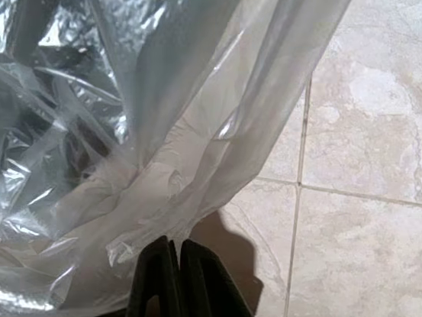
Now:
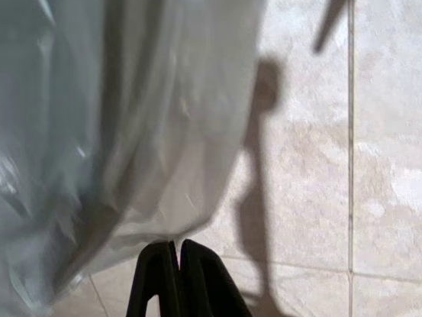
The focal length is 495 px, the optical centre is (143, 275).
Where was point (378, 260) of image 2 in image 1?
[327, 172]
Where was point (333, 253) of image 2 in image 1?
[284, 163]
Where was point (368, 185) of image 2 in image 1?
[326, 86]
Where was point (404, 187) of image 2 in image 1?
[362, 89]
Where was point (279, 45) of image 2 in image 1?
out of view
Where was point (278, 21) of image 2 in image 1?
out of view
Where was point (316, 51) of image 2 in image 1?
out of view
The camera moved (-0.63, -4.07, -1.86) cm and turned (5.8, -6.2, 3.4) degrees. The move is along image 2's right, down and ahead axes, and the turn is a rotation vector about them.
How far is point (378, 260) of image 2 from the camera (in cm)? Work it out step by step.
Match in image 1: (327, 172)
Lens distortion: small
Without the rotation = (327, 172) rotated by (-5.8, 6.2, -3.4) degrees = (382, 207)
Shift in y = 207 - 260 = -53 px
Pixels from centre = 207 - 275 = -68 px
Depth = (focal length * move down - pixels from centre * move ahead) / shift = (495 * (-4.07) - (-68) * (-1.86)) / (-53) = (-2014.65 - 126.48) / (-53) = -2141.13 / (-53) = 40.4 cm
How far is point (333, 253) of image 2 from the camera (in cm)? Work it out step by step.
Match in image 1: (284, 163)
Lens distortion: small
Without the rotation = (284, 163) rotated by (-5.8, 6.2, -3.4) degrees = (335, 202)
Shift in y = 202 - 253 = -51 px
Pixels from centre = 202 - 275 = -73 px
Depth = (focal length * move down - pixels from centre * move ahead) / shift = (495 * (-4.07) - (-73) * (-1.86)) / (-51) = (-2014.65 - 135.78) / (-51) = -2150.43 / (-51) = 42.2 cm
